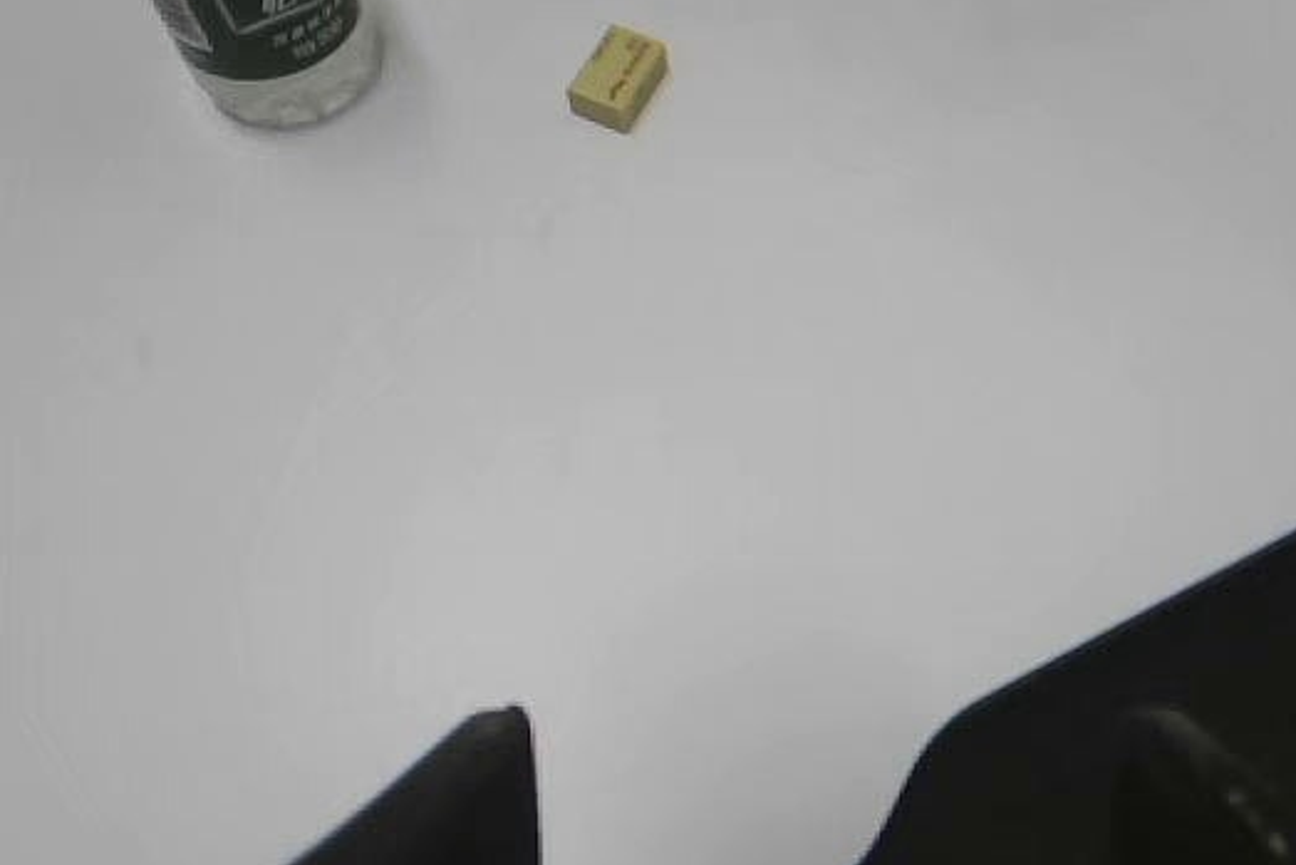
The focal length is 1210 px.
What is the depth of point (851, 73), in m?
0.420
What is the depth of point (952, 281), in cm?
38.4
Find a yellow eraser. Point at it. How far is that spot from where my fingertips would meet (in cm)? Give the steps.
Where the fingertips would meet: pixel (820, 831), depth ≈ 12.0 cm
Yellow eraser: pixel (625, 68), depth ≈ 40.5 cm
Ahead = object depth - fingertip depth = 40.5 - 12.0 = 28.5 cm
Right of the fingertips ≈ -5.8 cm
Down from the fingertips ≈ -16.9 cm
Straight-line distance = sqrt(ahead^2 + right^2 + down^2) = sqrt(28.5^2 + (-5.8)^2 + (-16.9)^2) = 33.6 cm
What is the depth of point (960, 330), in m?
0.377
